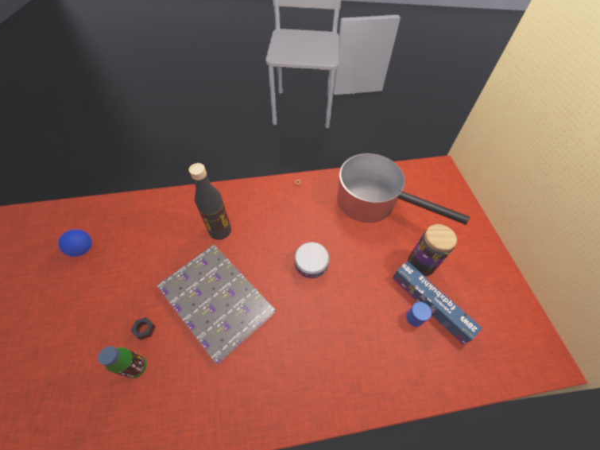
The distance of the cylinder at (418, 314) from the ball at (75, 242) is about 0.793 meters.
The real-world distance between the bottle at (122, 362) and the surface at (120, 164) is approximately 1.779 meters.
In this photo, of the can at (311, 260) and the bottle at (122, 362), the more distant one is the can.
